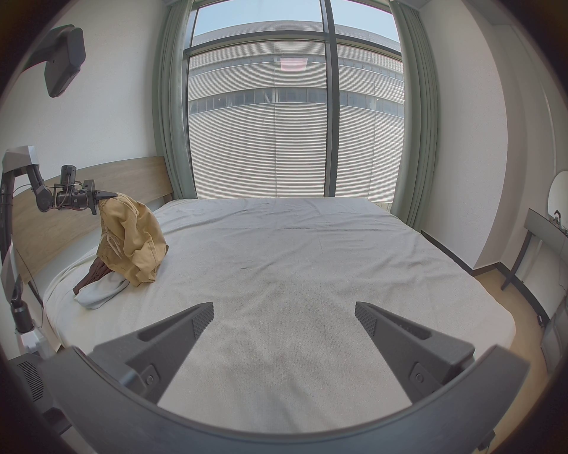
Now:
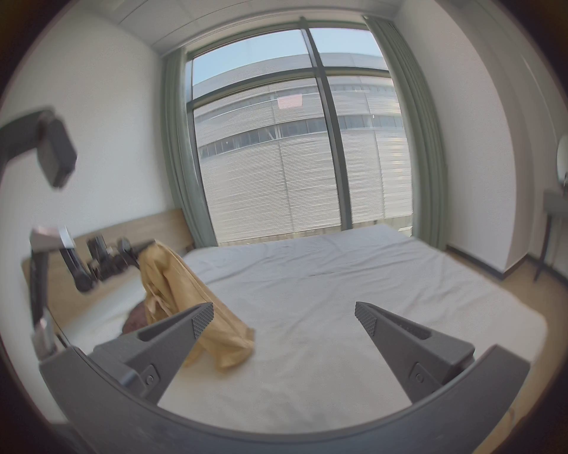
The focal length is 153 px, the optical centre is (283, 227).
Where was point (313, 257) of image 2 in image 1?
[291, 214]
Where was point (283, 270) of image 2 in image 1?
[260, 221]
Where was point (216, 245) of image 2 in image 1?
[196, 197]
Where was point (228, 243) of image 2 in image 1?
[208, 199]
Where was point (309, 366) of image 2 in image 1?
[275, 305]
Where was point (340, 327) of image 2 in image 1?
[309, 273]
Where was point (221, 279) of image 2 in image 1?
[196, 225]
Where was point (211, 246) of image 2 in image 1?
[190, 198]
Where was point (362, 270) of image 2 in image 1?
[337, 230]
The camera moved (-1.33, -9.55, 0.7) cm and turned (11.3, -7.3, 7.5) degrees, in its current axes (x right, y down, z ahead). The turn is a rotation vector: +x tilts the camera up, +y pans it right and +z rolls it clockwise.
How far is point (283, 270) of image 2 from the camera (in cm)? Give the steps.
Match in image 1: (260, 221)
Lens distortion: small
Corrected for the turn = (260, 221) rotated by (-11.3, 7.3, -7.5) degrees = (281, 253)
Shift in y = 253 - 270 = -17 px
Pixels from centre = 253 - 227 = 26 px
Depth = (focal length × move down - pixels from centre × move ahead) / shift = (153 × (-9.55) - 26 × 0.7) / (-17) = (-1461.15 - 18.2) / (-17) = -1479.35 / (-17) = 87.0 cm
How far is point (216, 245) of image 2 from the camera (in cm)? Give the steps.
Match in image 1: (196, 197)
Lens distortion: too large to triangulate
Estimated depth ≈ 156.6 cm
